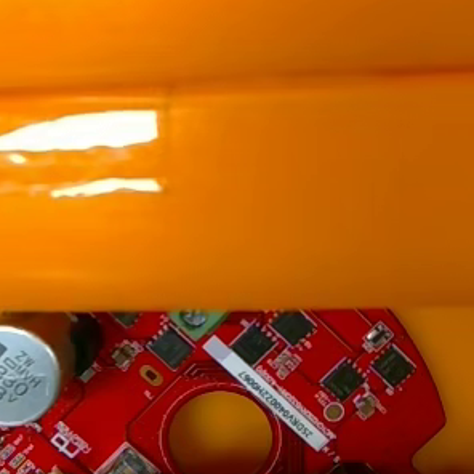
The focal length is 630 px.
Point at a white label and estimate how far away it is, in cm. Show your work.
Pixel: (249, 378)
Opposite edges: (207, 340), (323, 445)
Span in the image = sqrt((323 - 207)**2 + (445 - 340)**2) = 156 px
Actual span ~ 2.8 cm
Distance = focal length * actual span / span in the image = 630 * 2.8 / 156 = 11.3 cm
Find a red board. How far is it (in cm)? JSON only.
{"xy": [92, 421], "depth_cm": 10.7}
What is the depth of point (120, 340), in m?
0.10
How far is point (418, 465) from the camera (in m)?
0.12
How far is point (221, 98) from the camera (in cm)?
3.8
